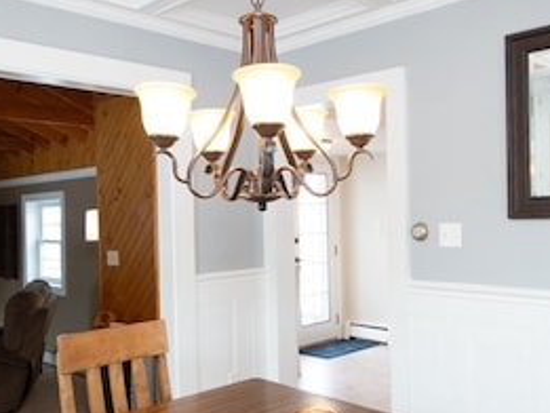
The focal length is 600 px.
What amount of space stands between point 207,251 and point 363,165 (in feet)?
12.1

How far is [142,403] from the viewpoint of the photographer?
2.24 m

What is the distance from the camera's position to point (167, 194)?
3.46 meters

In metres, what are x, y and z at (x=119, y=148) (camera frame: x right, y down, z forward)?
(-1.30, -0.48, 4.99)

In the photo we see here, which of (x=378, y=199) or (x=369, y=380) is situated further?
(x=378, y=199)

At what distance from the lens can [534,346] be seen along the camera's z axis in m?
2.65

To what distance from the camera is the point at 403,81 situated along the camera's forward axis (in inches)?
125

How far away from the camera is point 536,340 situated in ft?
8.68

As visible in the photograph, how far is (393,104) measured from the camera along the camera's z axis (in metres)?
3.21

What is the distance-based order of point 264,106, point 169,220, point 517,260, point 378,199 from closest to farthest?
point 264,106 → point 517,260 → point 169,220 → point 378,199

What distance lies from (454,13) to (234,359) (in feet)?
7.72

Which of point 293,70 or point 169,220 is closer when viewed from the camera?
point 293,70

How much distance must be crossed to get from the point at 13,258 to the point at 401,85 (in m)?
5.94

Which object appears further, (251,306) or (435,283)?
(251,306)

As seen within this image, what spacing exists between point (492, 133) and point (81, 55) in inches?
80.7

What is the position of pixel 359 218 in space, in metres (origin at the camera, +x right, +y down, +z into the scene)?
(1.00, 0.15, 7.08)

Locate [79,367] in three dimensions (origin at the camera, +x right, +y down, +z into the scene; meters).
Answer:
(-0.69, 0.57, 2.09)

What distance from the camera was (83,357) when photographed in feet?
6.96

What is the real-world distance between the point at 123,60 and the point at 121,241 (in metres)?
2.07

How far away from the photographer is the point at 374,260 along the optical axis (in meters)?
6.95

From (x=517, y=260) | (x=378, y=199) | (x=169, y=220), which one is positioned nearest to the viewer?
(x=517, y=260)

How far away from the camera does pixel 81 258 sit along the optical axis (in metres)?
6.37

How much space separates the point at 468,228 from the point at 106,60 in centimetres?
203
